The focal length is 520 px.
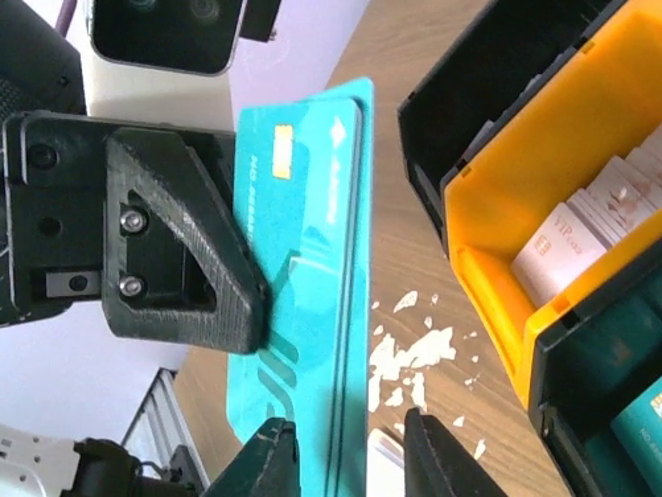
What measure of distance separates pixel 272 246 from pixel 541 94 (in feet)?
0.73

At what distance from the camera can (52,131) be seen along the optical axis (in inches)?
5.94

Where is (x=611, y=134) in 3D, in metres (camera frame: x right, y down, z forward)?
(0.160, -0.065, 0.290)

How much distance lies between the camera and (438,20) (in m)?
0.59

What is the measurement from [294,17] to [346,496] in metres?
0.82

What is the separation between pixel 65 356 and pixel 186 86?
721mm

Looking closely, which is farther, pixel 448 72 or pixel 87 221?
pixel 448 72

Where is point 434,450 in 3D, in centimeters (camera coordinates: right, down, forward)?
(1.5, 3.0, 7.5)

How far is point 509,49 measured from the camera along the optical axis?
37.8 centimetres

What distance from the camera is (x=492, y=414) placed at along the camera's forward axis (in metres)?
0.31

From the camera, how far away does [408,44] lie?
2.057 ft

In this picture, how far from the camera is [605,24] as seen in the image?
0.26 metres

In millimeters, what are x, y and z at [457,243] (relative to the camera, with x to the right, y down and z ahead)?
(81, -3, 326)

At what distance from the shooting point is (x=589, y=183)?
309 millimetres

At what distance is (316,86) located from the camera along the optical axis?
33.02 inches

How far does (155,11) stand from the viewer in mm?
154

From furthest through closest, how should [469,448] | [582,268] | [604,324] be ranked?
1. [469,448]
2. [582,268]
3. [604,324]

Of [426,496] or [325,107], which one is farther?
[325,107]

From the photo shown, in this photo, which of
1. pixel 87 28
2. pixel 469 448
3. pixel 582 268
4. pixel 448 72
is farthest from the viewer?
pixel 448 72

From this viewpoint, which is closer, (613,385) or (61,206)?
(61,206)

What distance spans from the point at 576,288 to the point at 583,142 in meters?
0.12

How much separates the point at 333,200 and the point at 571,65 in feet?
0.76

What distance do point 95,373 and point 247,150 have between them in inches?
30.71
